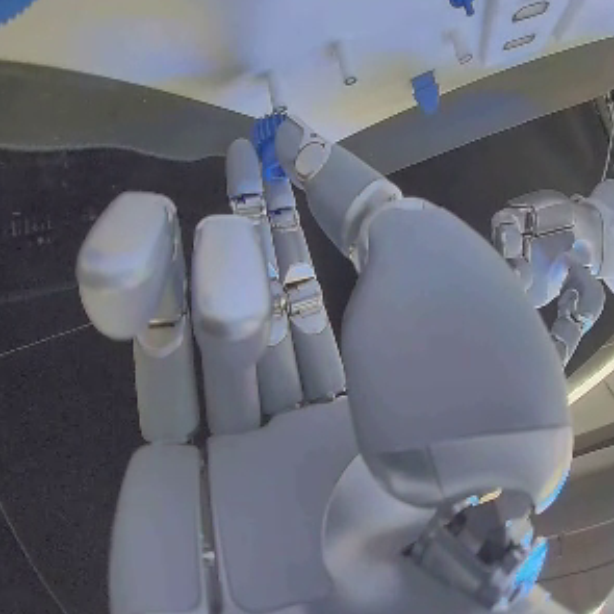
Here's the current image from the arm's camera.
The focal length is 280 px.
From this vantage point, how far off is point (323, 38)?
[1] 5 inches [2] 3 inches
[1]
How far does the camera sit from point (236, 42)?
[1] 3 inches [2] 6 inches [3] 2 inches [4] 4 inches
[4]
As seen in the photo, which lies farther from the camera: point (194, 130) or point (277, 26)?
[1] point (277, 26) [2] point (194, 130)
[2]
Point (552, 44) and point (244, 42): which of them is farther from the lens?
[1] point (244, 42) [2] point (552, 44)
[2]
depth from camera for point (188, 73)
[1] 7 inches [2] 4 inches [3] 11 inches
[2]
